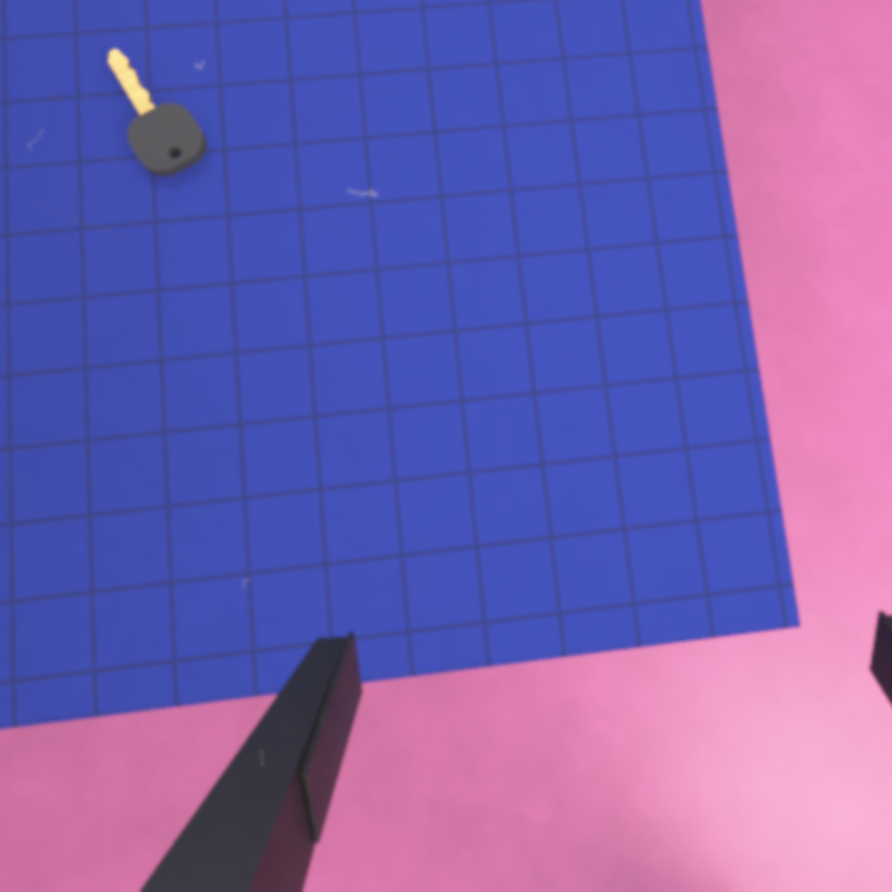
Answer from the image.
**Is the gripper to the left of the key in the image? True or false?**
False.

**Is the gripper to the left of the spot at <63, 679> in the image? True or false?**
False.

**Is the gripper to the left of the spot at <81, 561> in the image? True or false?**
False.

